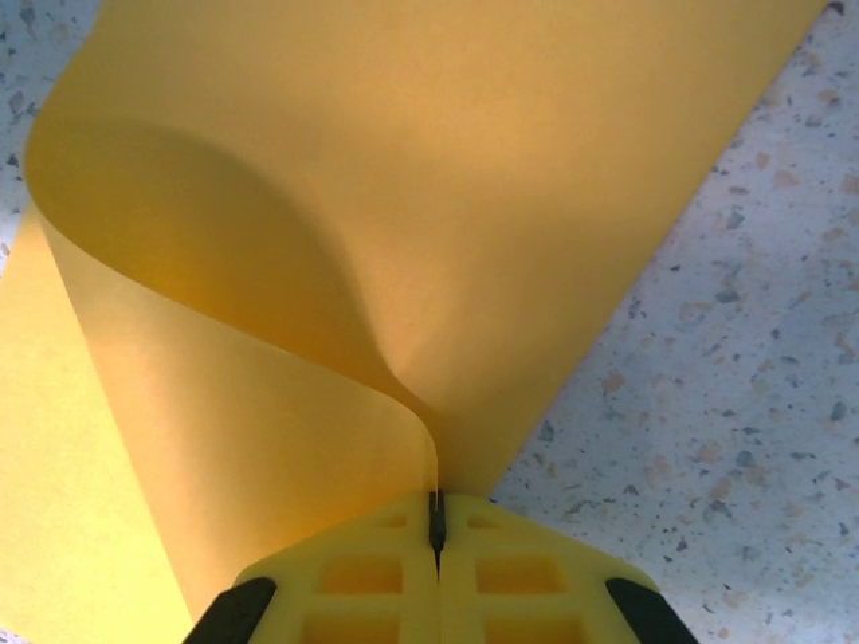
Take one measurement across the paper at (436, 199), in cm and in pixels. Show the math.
Actual size: about 12.2 cm
Edge pixels: (85, 334), (779, 68)
Size in pixels = sqrt((779 - 85)^2 + (334 - 68)^2) = 743 px
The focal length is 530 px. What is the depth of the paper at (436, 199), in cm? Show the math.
Distance from the camera = focal length * actual size / size in pixels = 530 * 12.2 / 743 = 8.7 cm
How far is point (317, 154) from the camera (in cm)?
8.4
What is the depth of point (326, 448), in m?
0.093
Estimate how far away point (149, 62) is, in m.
0.084
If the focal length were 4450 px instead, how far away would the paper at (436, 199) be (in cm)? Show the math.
Distance from the camera = focal length * actual size / size in pixels = 4450 * 12.2 / 743 = 73.1 cm
